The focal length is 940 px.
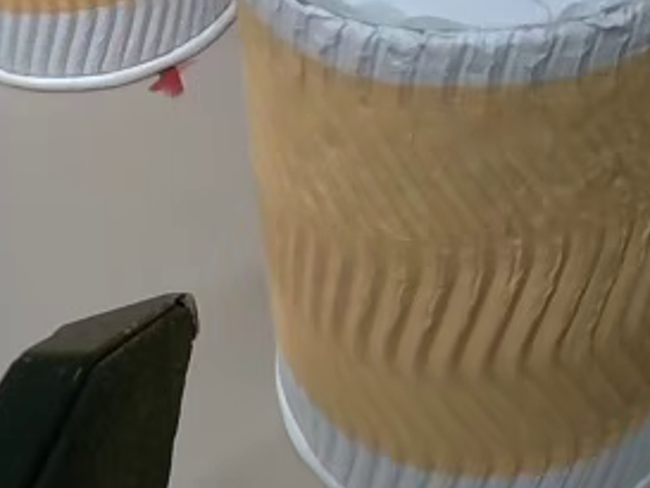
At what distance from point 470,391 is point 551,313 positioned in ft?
0.053

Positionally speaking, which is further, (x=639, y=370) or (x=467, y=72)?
(x=639, y=370)

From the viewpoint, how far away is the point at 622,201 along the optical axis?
0.338ft

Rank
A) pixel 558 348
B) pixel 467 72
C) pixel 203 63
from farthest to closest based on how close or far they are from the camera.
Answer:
1. pixel 203 63
2. pixel 558 348
3. pixel 467 72

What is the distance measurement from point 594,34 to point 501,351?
1.65 inches

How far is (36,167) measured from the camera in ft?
0.645

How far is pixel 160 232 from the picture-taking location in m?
0.181

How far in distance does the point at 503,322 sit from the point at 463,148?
2.5cm

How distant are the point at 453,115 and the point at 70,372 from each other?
0.044 m

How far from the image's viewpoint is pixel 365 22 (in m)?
0.095

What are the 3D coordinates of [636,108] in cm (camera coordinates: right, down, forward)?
(3.3, -1.4, 9.7)

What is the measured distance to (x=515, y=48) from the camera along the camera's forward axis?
0.300ft

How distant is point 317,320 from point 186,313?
0.024 metres

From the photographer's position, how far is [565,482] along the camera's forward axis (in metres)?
0.129

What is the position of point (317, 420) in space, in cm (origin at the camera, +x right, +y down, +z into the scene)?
(-0.1, 2.6, 14.0)

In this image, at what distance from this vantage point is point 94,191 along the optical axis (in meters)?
0.190

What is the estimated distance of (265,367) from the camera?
0.508 ft

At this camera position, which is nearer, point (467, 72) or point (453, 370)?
point (467, 72)

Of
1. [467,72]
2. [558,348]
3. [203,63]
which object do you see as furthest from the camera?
[203,63]

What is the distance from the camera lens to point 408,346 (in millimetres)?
118

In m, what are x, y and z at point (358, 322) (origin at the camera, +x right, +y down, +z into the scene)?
(0.004, 0.010, 0.119)

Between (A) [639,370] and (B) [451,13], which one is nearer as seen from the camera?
(B) [451,13]

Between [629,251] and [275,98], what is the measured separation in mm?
45
